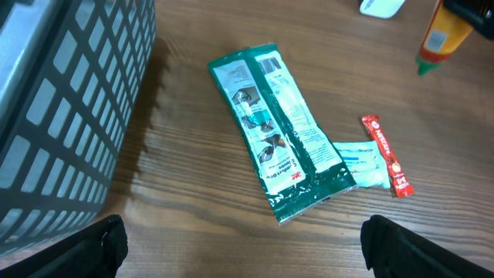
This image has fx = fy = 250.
the grey grid-patterned basket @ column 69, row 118 L/R of the gripper: Left
end effector advance needed to reach the grey grid-patterned basket: 11.2 centimetres
